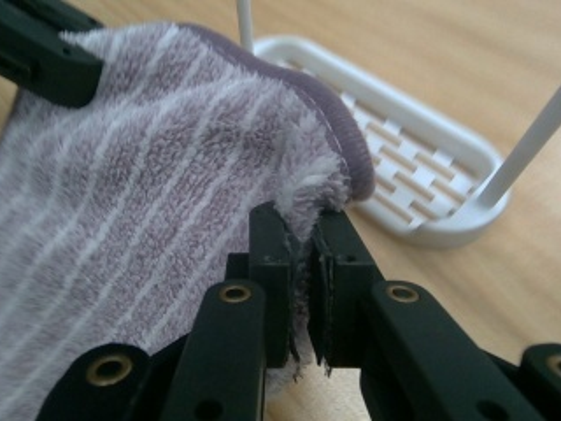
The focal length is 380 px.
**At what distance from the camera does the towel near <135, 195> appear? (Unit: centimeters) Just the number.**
12.1

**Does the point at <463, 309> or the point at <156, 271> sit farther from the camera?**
point at <463, 309>

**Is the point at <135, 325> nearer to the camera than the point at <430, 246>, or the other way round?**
point at <135, 325>

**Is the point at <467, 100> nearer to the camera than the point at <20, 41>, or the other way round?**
point at <20, 41>

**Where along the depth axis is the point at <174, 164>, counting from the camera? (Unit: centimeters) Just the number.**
11.4

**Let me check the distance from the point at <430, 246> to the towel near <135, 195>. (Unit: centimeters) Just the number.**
12.8

